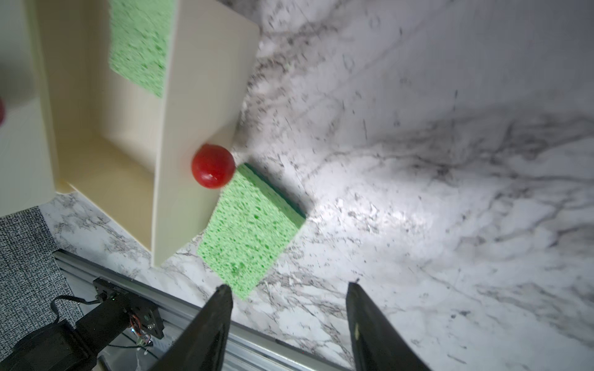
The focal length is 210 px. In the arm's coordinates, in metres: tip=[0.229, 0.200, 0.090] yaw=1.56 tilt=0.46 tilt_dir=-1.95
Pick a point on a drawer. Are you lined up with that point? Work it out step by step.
Drawer: at (122, 139)
Spot straight below the gripper: (333, 219)
Gap right in the image: about -0.247 m
Gap up in the image: about 0.045 m
Image right, in the arm's axes = (cos(yaw), sin(yaw)) = (cos(1.56), sin(1.56)) = (0.011, 1.000)
Image up, in the arm's axes = (-sin(yaw), cos(yaw)) = (-1.000, 0.011)
Move = gap right * image right + gap up * image up = -0.247 * (0.011, 1.000) + 0.045 * (-1.000, 0.011) = (-0.048, -0.247) m
New position = tip + move = (0.229, 0.200) + (-0.048, -0.247) = (0.181, -0.047) m
Length of the move = sqrt((-0.048)^2 + (-0.247)^2) = 0.252 m
Lined up (within 0.02 m)? 0.252 >= 0.02, so no
